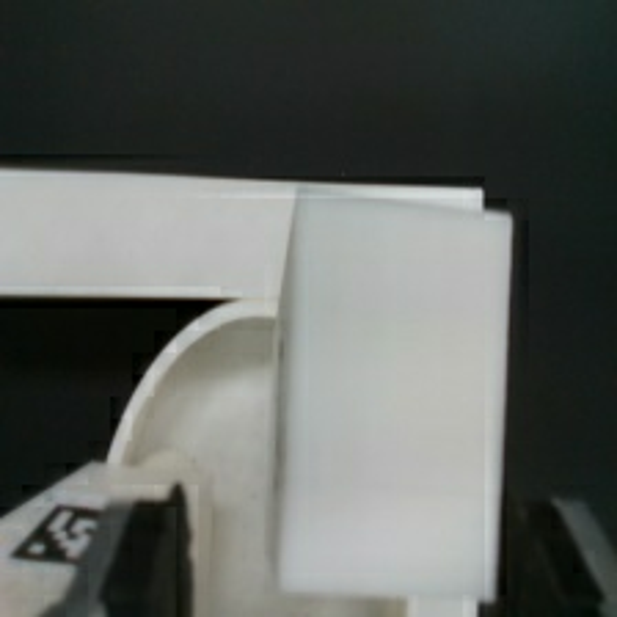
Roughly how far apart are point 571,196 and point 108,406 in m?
0.180

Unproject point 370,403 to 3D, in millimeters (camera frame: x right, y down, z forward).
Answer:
(9, 9, 66)

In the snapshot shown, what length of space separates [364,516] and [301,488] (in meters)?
0.010

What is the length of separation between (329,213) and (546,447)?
0.148m

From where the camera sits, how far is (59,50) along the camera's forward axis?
0.494ft

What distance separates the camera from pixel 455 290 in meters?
0.067

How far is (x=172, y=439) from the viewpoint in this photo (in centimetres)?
14.8

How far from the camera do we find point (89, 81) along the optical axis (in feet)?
0.498

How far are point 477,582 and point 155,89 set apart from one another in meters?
0.136

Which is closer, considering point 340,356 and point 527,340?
point 340,356

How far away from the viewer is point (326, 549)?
0.066 metres

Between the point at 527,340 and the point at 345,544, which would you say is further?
the point at 527,340

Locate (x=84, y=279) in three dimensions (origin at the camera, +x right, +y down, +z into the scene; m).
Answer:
(-0.065, -0.004, 0.124)

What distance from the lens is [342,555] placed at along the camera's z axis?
66 mm

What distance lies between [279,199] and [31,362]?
96 mm

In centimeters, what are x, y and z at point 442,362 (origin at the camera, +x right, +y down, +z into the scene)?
(2.0, 0.5, 6.7)

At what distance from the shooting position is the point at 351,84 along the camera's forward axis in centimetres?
16.1

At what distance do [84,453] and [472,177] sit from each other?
154mm

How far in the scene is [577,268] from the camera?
0.172 meters

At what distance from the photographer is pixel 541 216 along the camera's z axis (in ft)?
0.557

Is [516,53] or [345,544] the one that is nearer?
[345,544]
